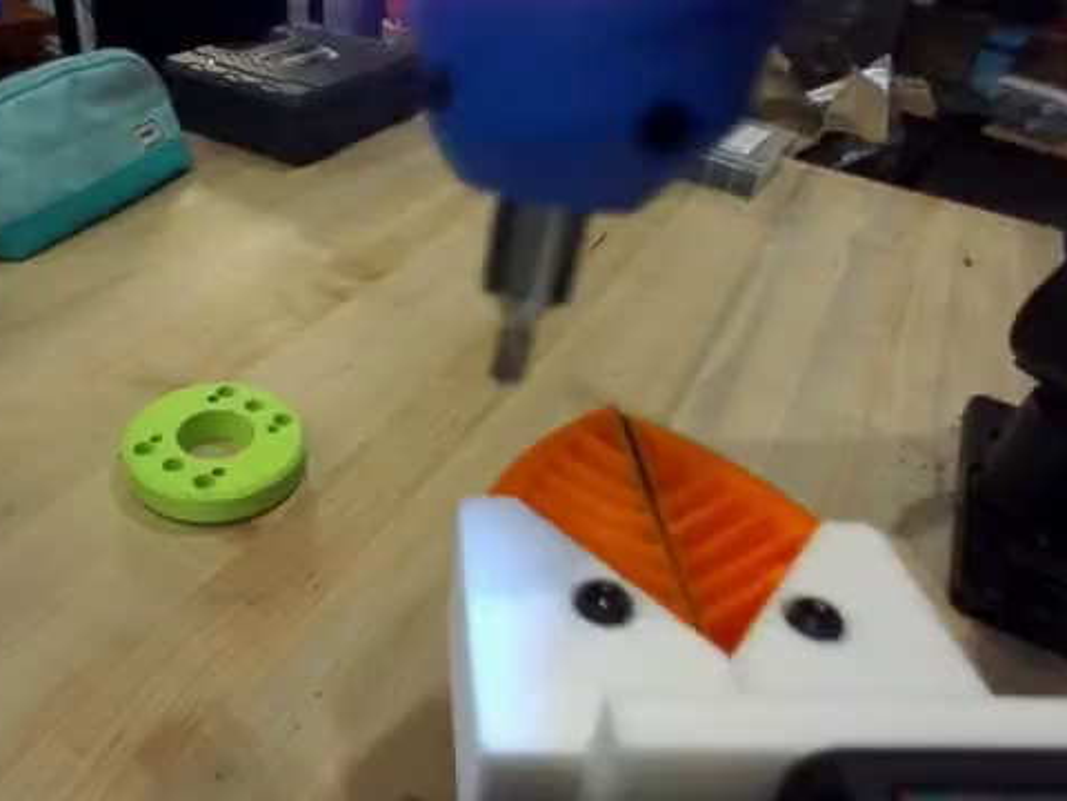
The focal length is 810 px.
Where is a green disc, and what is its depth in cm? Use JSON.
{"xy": [214, 441], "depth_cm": 42.2}
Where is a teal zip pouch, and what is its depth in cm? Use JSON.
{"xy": [56, 145], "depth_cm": 57.0}
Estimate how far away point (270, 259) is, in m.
0.590
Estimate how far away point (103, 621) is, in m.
0.333
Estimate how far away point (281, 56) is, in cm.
77.9
